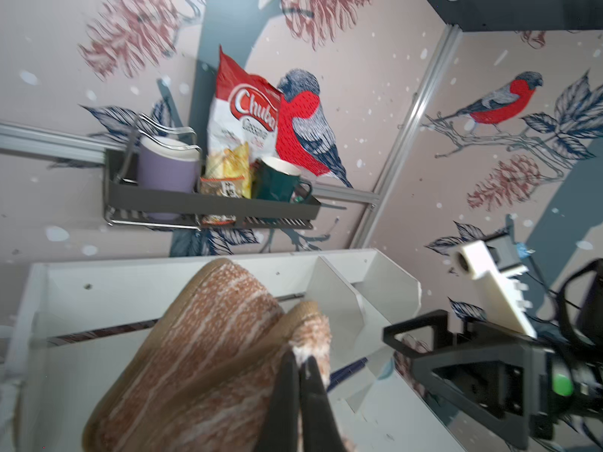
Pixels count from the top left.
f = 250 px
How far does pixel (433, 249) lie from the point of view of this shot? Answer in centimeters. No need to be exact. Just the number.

78

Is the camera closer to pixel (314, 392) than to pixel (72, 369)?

yes

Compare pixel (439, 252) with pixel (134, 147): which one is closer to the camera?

pixel (134, 147)

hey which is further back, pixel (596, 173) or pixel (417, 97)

pixel (417, 97)

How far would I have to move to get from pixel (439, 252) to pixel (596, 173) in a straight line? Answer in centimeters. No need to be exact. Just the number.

36

